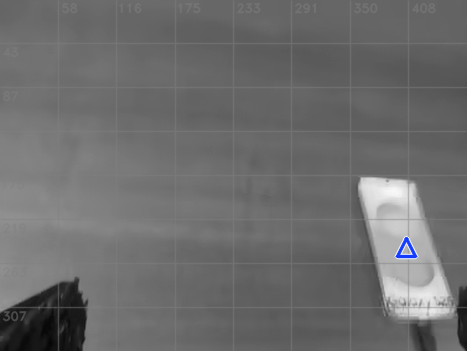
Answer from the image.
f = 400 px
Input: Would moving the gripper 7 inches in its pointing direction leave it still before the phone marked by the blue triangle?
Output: Yes
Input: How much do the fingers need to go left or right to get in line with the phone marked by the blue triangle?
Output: 4.8 inches to the right
